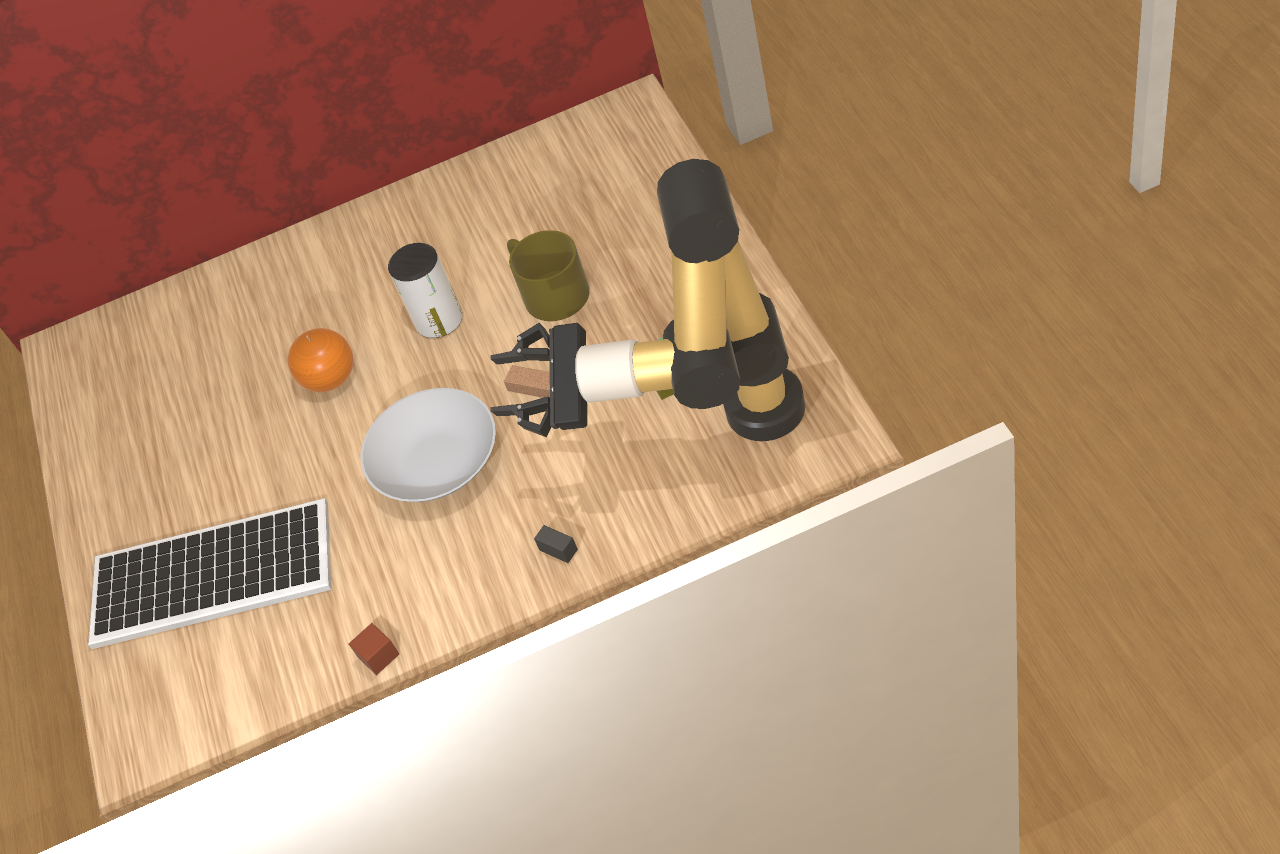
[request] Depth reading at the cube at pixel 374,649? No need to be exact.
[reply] 6ft
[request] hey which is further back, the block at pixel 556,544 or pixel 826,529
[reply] The block at pixel 556,544
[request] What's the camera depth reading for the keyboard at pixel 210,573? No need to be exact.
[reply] 6ft
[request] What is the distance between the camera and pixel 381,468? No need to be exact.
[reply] 6ft
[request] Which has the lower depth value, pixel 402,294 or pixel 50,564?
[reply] Pixel 402,294
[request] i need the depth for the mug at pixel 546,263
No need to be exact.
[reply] 7ft
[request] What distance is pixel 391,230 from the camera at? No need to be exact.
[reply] 7ft
